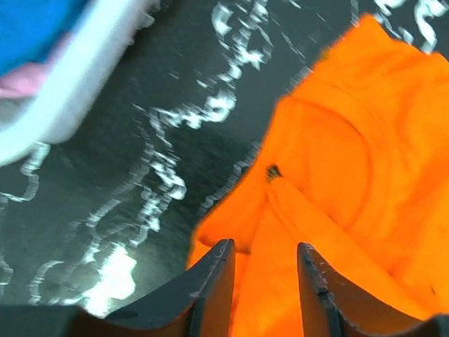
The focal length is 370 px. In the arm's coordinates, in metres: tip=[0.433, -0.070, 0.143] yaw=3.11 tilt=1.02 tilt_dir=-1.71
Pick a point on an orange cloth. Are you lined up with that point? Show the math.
Orange cloth: at (425, 187)
Spot straight below the gripper: (237, 256)
Offset right in the image ≈ 0.152 m
Offset up in the image ≈ 0.059 m
Image right, in the arm's axes = (cos(yaw), sin(yaw)) = (cos(3.11), sin(3.11)) = (-1.000, 0.032)
Image up, in the arm's axes = (-sin(yaw), cos(yaw)) = (-0.032, -1.000)
Move = offset right × image right + offset up × image up = 0.152 × (-1.000, 0.032) + 0.059 × (-0.032, -1.000) = (-0.154, -0.054) m
New position = tip + move = (0.433, -0.070) + (-0.154, -0.054) = (0.279, -0.124) m
Length of the move = √((-0.154)² + (-0.054)²) = 0.163 m
Lined up (within 0.02 m)? 0.163 ≥ 0.02, so no
